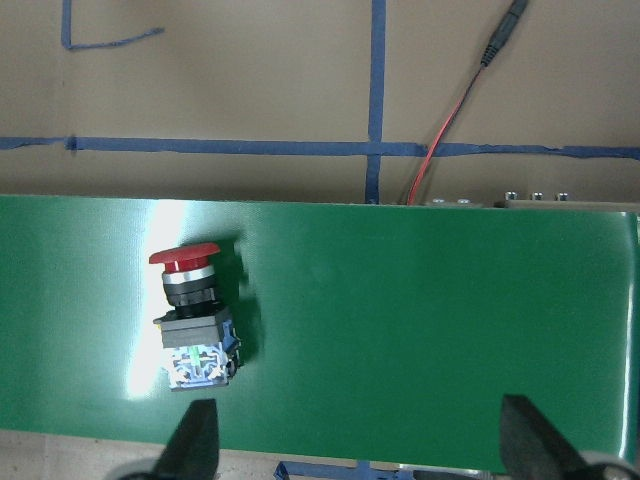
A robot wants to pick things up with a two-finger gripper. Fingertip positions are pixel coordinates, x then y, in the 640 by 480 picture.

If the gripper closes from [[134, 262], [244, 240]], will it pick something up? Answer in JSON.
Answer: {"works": true}

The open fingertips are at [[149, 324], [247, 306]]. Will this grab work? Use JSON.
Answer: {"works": true}

